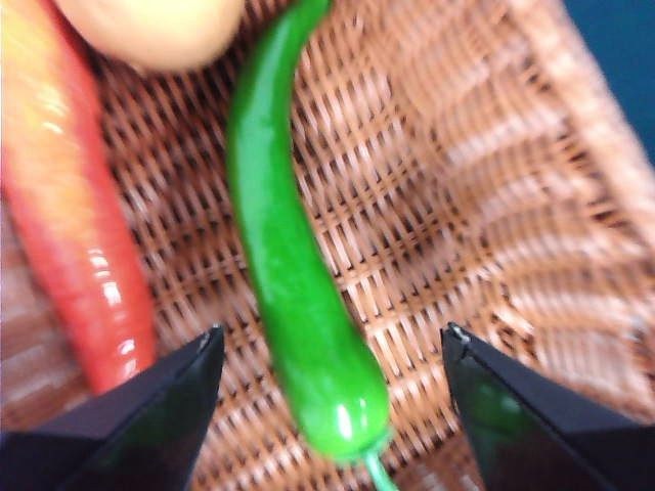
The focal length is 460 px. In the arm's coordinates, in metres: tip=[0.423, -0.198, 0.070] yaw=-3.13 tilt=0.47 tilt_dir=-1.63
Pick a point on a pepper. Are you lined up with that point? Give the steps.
Pepper: at (292, 266)
Where the gripper would land: (333, 336)
Error right in the picture ≈ -0.014 m
Error up in the picture ≈ 0.022 m
Picture right, in the arm's axes = (cos(yaw), sin(yaw)) = (cos(-3.13), sin(-3.13)) = (-1.000, -0.012)
Picture up, in the arm's axes = (-sin(yaw), cos(yaw)) = (0.012, -1.000)
Move = error right * picture right + error up * picture up = -0.014 * (-1.000, -0.012) + 0.022 * (0.012, -1.000) = (0.014, -0.022) m
Goal = tip + move = (0.423, -0.198) + (0.014, -0.022) = (0.437, -0.220) m
Distance to move = sqrt(0.014^2 + (-0.022)^2) = 0.026 m
Lined up (within 0.02 m)? 0.026 >= 0.02, so no
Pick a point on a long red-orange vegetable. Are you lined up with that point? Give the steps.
Long red-orange vegetable: at (77, 226)
Where the gripper would land: (333, 336)
Error right in the picture ≈ -0.079 m
Error up in the picture ≈ 0.034 m
Picture right, in the arm's axes = (cos(yaw), sin(yaw)) = (cos(-3.13), sin(-3.13)) = (-1.000, -0.012)
Picture up, in the arm's axes = (-sin(yaw), cos(yaw)) = (0.012, -1.000)
Move = error right * picture right + error up * picture up = -0.079 * (-1.000, -0.012) + 0.034 * (0.012, -1.000) = (0.079, -0.033) m
Goal = tip + move = (0.423, -0.198) + (0.079, -0.033) = (0.502, -0.231) m
Distance to move = sqrt(0.079^2 + (-0.033)^2) = 0.086 m
Lined up (within 0.02 m)? 0.086 >= 0.02, so no
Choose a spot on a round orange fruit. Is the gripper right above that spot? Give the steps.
Round orange fruit: at (154, 26)
Where the gripper would land: (333, 336)
Error right in the picture ≈ -0.053 m
Error up in the picture ≈ 0.092 m
Picture right, in the arm's axes = (cos(yaw), sin(yaw)) = (cos(-3.13), sin(-3.13)) = (-1.000, -0.012)
Picture up, in the arm's axes = (-sin(yaw), cos(yaw)) = (0.012, -1.000)
Move = error right * picture right + error up * picture up = -0.053 * (-1.000, -0.012) + 0.092 * (0.012, -1.000) = (0.054, -0.091) m
Goal = tip + move = (0.423, -0.198) + (0.054, -0.091) = (0.477, -0.289) m
Distance to move = sqrt(0.054^2 + (-0.091)^2) = 0.106 m
Lined up (within 0.02 m)? 0.106 >= 0.02, so no
